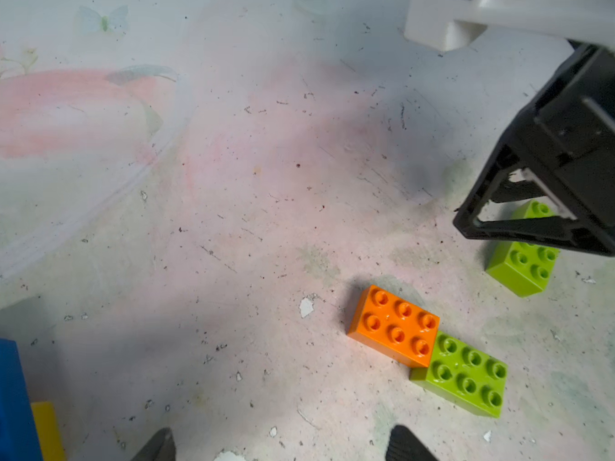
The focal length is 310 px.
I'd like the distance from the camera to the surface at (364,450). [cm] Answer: 17.6 centimetres.
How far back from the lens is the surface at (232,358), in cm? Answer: That's 18.1 centimetres.
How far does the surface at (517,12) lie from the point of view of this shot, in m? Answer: 0.128 metres or so.
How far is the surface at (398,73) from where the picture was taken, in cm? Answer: Estimated at 30.6 centimetres.
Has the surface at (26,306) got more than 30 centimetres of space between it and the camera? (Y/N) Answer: N
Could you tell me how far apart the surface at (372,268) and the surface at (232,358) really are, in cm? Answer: roughly 11.2 centimetres
